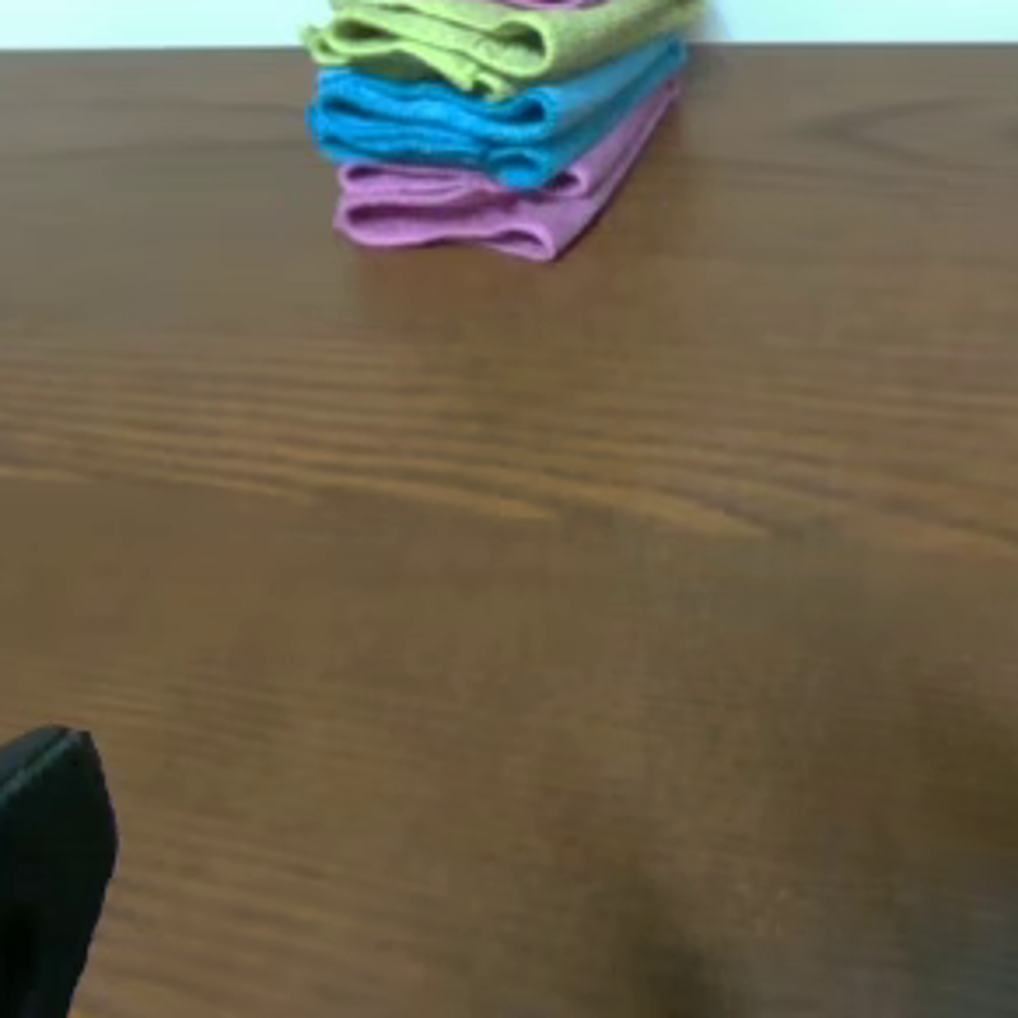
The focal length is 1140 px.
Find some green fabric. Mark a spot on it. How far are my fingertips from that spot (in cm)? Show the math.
Where the fingertips would meet: pixel (609, 792), depth ≈ 9.5 cm
Green fabric: pixel (484, 43), depth ≈ 42.7 cm
Ahead = object depth − fingertip depth = 42.7 − 9.5 = 33.2 cm
Right of the fingertips ≈ -5.0 cm
Down from the fingertips ≈ -16.4 cm
Straight-line distance = √(ahead² + right² + down²) = √(33.2² + (-5.0)² + (-16.4)²) = 37.4 cm
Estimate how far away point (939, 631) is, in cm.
29.5
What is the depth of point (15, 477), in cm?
37.6
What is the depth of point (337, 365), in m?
0.41
